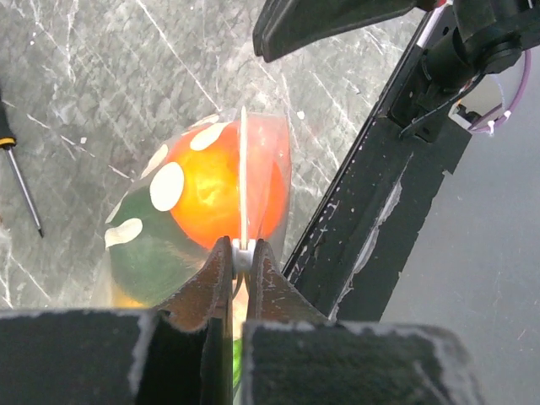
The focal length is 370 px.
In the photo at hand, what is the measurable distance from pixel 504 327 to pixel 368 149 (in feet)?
0.905

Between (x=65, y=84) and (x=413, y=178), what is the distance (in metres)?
0.413

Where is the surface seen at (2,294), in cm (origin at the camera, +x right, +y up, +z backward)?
(-25.6, -8.9, -34.1)

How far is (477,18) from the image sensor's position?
0.361m

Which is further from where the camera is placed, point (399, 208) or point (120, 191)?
point (399, 208)

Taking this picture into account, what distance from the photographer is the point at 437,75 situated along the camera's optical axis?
17.74 inches

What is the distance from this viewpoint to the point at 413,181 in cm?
45.1

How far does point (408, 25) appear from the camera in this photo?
0.494 metres

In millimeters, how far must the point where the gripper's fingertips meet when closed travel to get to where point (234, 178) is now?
46

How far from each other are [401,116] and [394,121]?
0.42 inches

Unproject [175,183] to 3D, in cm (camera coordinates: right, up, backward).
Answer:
(-5.1, 1.0, -19.4)

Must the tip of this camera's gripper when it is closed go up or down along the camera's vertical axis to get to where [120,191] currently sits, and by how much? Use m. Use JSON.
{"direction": "up", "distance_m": 0.029}

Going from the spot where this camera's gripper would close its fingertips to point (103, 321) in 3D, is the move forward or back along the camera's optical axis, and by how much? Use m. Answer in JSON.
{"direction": "back", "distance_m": 0.116}

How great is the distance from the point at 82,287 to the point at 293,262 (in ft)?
0.718

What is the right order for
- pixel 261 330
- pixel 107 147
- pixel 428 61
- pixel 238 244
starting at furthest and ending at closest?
pixel 428 61 → pixel 107 147 → pixel 238 244 → pixel 261 330

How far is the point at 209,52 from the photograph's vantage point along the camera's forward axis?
0.426 m

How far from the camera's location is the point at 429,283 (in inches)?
17.09

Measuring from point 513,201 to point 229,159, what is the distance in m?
0.449

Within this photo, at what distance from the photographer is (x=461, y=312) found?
17.22 inches

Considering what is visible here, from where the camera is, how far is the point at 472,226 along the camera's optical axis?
0.460 metres

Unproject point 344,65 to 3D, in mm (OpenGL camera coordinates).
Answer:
(94, 173, -462)

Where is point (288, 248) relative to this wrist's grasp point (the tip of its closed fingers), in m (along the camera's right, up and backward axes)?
(0.029, -0.033, -0.257)

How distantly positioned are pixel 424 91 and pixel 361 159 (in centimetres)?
12.5

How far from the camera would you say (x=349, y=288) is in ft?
1.343

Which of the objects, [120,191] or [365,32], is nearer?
[120,191]

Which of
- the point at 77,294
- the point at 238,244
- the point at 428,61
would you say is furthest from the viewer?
the point at 428,61

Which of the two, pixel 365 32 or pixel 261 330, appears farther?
pixel 365 32
